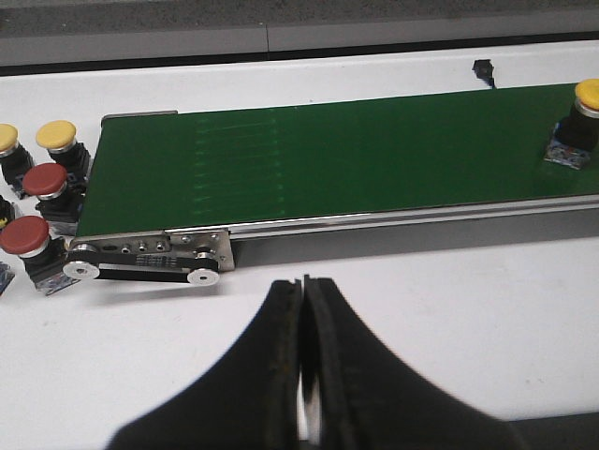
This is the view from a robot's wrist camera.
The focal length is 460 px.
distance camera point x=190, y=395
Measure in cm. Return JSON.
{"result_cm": 6.5}
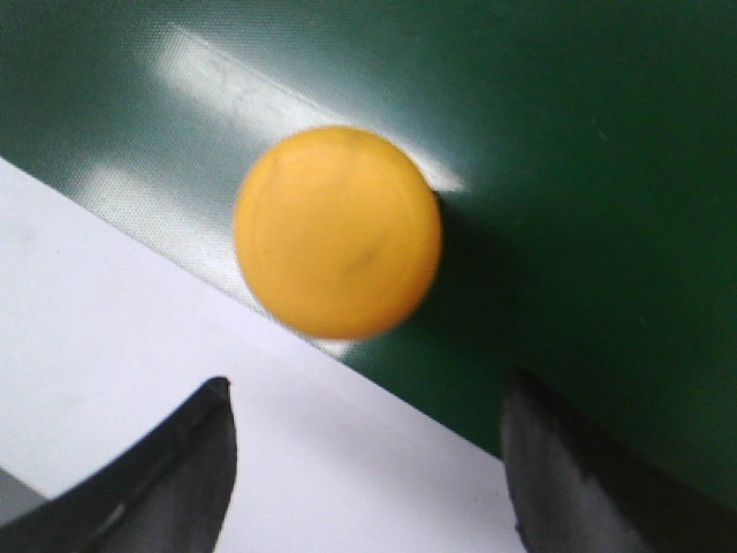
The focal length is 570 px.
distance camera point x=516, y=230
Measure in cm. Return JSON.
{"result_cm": 16.9}
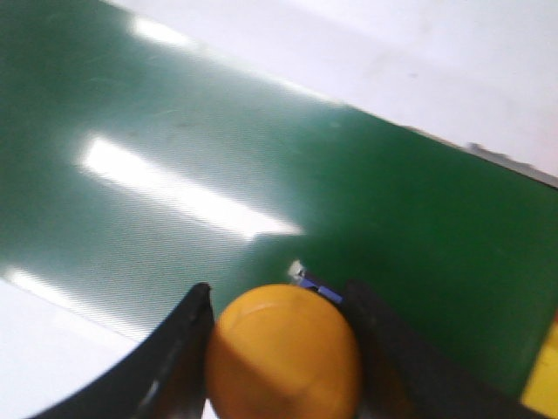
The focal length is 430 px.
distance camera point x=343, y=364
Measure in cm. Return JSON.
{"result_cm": 9.1}
